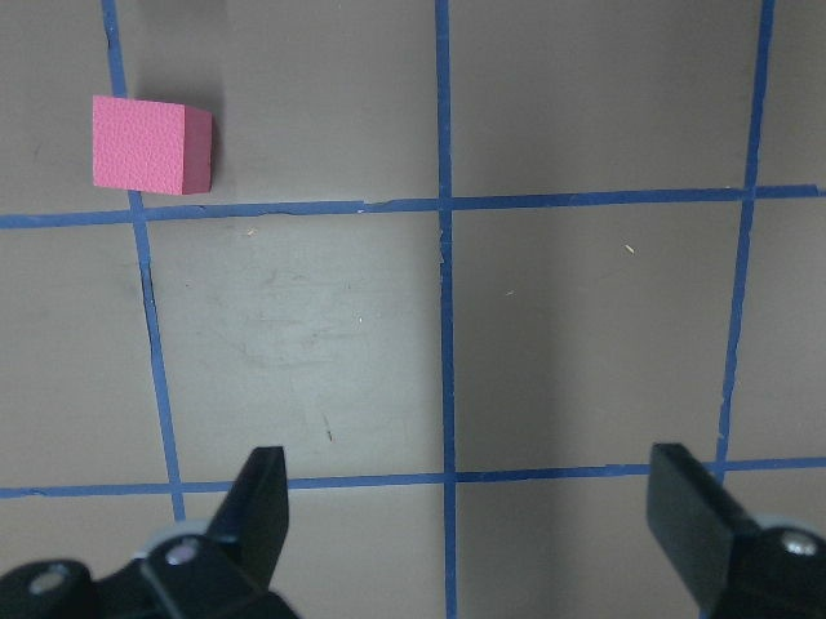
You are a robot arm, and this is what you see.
The planar move that aligns the end effector with the pinkish-red block is 7.9 inches to the left and 3.7 inches up.
The remaining forward travel before the fingers are even with the pinkish-red block is 10.4 inches.
